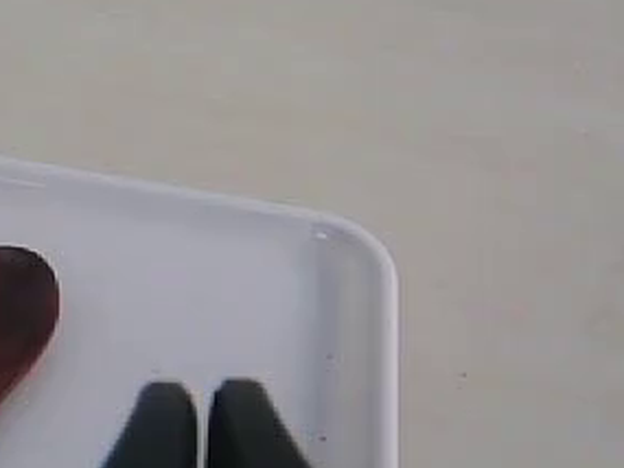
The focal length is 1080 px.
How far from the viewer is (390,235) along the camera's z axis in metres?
0.420

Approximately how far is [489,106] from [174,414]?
412 millimetres

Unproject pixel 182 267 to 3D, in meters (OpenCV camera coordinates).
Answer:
(-0.047, 0.012, 0.387)

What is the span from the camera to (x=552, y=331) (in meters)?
0.391

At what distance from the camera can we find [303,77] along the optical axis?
1.635 feet

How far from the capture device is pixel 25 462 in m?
0.314

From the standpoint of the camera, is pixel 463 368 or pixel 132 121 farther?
pixel 132 121

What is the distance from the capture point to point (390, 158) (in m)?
0.459

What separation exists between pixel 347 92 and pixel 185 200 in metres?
0.119

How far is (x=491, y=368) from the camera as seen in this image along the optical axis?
37.3cm

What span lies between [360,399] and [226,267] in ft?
0.236

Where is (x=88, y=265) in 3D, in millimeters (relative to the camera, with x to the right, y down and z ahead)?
(-80, 11, 381)

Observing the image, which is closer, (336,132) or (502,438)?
(502,438)

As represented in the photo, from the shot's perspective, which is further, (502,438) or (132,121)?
(132,121)

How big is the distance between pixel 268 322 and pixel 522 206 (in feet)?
0.424

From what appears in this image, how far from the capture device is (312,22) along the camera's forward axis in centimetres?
53.8

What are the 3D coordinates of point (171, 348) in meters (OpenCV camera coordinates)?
(-0.046, 0.038, 0.357)

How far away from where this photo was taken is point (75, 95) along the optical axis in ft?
1.507

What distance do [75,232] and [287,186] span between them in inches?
3.52

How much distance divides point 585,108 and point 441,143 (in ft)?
0.267

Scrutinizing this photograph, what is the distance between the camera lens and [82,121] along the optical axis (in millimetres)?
446
